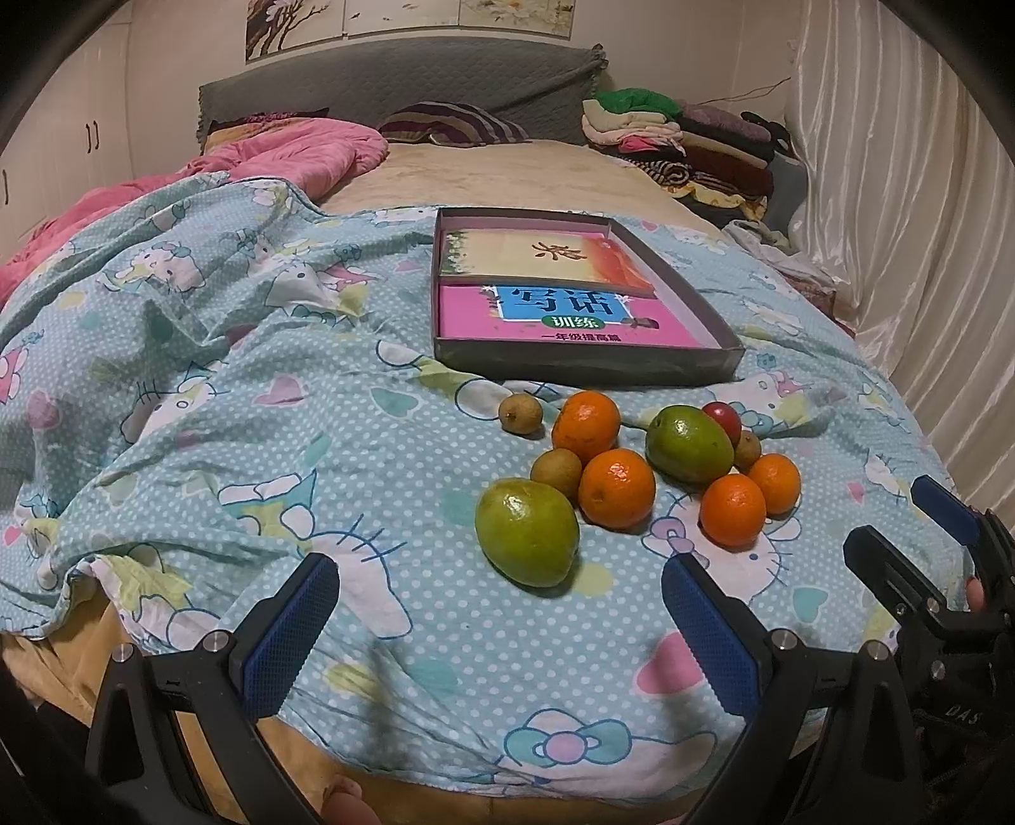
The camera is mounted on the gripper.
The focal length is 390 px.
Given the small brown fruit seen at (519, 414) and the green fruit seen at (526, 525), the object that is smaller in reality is the small brown fruit.
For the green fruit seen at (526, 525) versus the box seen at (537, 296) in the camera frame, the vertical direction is down.
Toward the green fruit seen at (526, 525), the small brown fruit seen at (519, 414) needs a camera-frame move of 0.0cm to the right, 4.8cm down and 6.1cm back.
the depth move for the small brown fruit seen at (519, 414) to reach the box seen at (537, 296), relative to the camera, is farther
